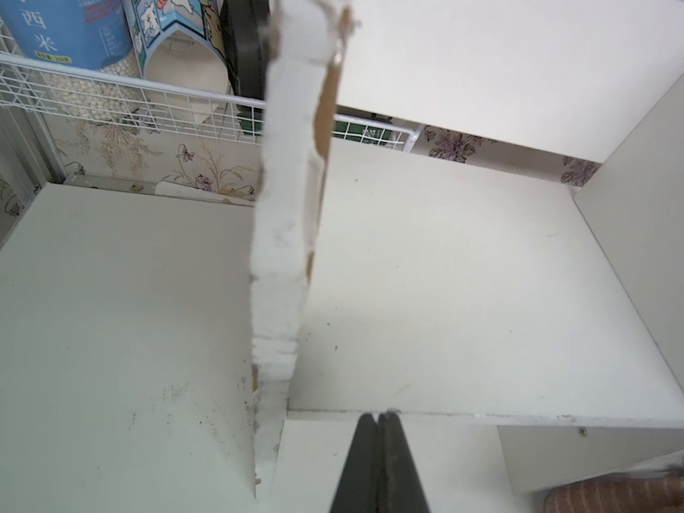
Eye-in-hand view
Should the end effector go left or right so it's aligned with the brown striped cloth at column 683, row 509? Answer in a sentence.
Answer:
To line up with the brown striped cloth at column 683, row 509, the gripper must shift right.
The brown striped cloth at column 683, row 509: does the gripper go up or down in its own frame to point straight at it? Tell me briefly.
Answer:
Move the gripper down.
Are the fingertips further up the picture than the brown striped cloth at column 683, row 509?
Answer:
Yes.
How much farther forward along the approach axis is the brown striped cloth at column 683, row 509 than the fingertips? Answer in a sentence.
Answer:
Moving straight along its axis, the tool tip reaches the level of the brown striped cloth at column 683, row 509 after 8.2 cm.
